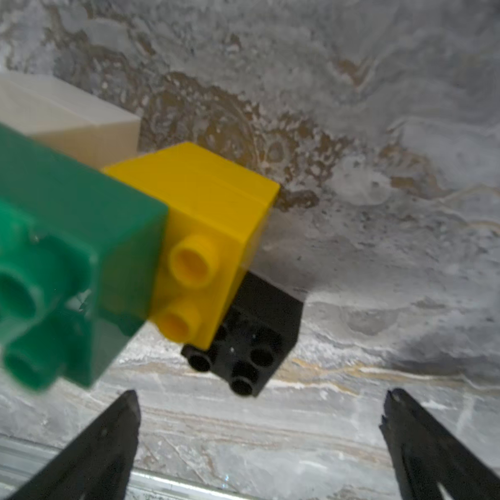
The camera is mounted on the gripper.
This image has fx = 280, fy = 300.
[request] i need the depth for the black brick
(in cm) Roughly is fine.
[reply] approximately 9 cm
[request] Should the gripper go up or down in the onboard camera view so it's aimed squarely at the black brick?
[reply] up
